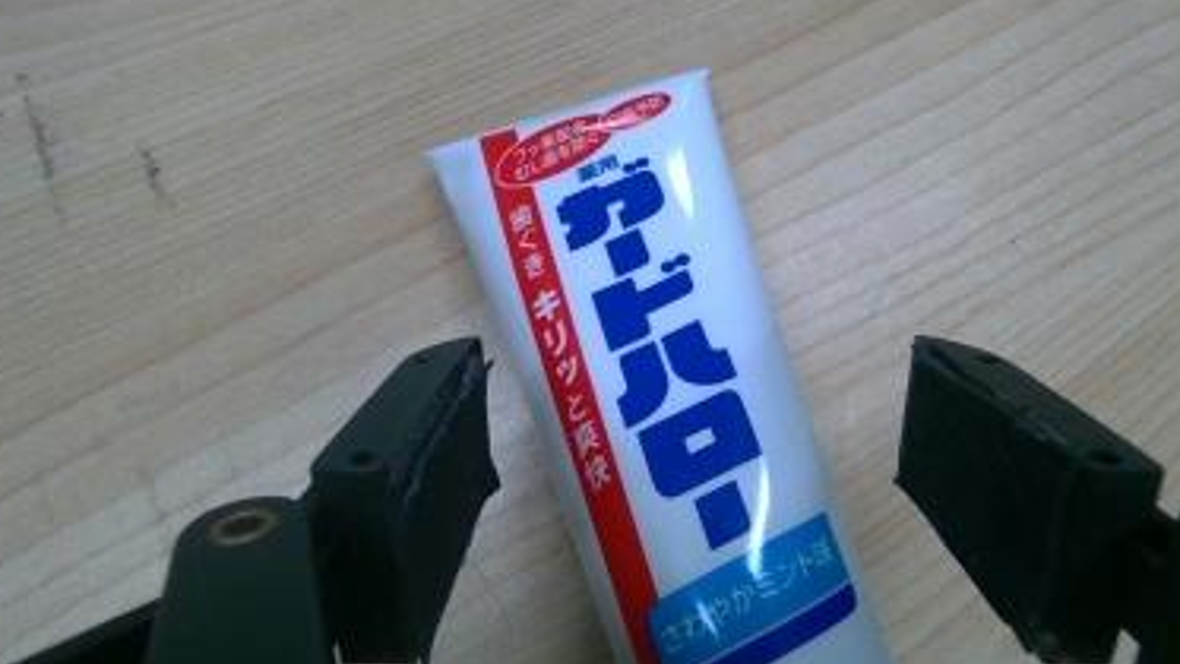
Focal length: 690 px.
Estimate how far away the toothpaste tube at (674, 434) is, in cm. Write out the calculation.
True size ≈ 4.2 cm
Endpoints: (556, 472), (800, 394)
Apparent size = √((800 − 556)² + (472 − 394)²) = 256 px
Depth = focal length × true size ÷ apparent size = 690 × 4.2 ÷ 256 = 11.3 cm
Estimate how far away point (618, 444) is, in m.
0.107
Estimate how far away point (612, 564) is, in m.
0.104
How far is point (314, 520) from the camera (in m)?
0.068
